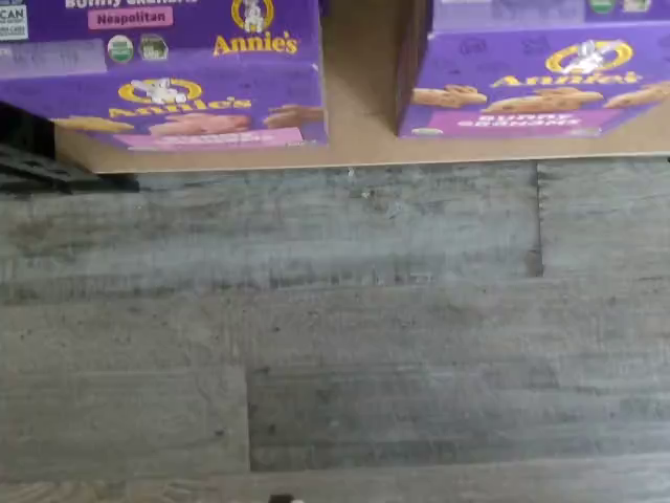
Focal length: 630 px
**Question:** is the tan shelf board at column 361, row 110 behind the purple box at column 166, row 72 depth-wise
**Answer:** yes

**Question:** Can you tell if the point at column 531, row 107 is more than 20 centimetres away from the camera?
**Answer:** yes

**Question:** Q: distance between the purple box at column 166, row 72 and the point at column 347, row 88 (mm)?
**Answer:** I'd say 212 millimetres.

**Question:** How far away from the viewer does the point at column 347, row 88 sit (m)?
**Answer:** 0.439 metres from the camera.

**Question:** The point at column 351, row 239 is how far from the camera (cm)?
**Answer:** Its depth is about 50.8 centimetres.

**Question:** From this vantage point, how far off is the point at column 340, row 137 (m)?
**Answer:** Roughly 0.440 metres.

